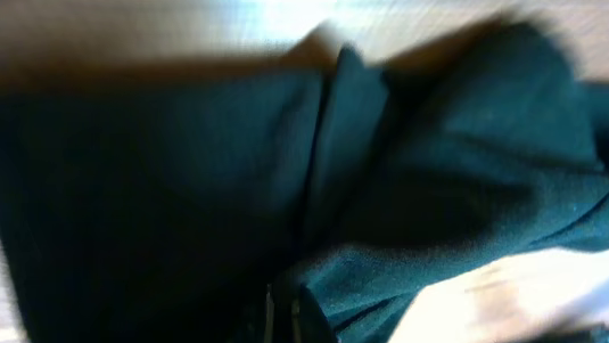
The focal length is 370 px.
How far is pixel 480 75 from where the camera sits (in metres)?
0.191

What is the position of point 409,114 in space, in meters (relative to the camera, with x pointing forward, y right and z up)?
(0.201, 0.056, 0.030)

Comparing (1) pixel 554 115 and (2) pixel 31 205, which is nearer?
(2) pixel 31 205

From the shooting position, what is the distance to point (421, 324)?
0.402 meters

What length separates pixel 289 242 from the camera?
8.05 inches

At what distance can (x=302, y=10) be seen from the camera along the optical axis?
148 mm

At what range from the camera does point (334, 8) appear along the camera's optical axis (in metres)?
0.152

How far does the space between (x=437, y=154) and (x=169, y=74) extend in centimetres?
14.1

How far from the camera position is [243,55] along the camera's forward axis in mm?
152

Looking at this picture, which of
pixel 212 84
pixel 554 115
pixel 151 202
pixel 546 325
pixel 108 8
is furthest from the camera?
pixel 546 325

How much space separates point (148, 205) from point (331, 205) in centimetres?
9.5

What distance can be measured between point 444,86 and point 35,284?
228mm

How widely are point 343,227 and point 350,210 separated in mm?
10

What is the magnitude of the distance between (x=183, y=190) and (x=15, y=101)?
0.077 metres

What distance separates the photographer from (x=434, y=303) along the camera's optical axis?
0.378 m

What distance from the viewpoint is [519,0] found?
177mm

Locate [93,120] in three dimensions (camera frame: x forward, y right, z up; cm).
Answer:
(14.9, -8.8, 2.1)

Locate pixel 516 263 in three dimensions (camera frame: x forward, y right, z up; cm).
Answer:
(37.3, 20.7, -9.1)

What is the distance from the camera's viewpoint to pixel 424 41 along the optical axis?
175mm

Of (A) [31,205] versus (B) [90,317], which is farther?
(B) [90,317]

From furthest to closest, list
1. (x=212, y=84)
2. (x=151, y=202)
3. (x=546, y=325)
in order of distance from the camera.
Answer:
(x=546, y=325), (x=151, y=202), (x=212, y=84)

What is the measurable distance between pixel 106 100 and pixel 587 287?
0.579 metres

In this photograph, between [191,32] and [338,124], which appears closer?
[191,32]
